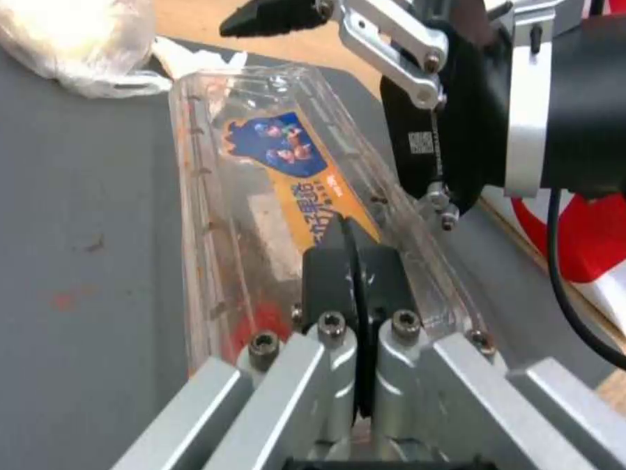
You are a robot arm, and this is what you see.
What is the true 3D distance from the point at 195,35 to the point at 148,101, in inches?
Answer:
Roughly 6.6 inches
Let me know the depth of the point at 148,101. Answer in inches.
Answer:
Roughly 9.9 inches
The point at 87,58 is it farther from camera than the point at 615,104? Yes or no?
Answer:
Yes
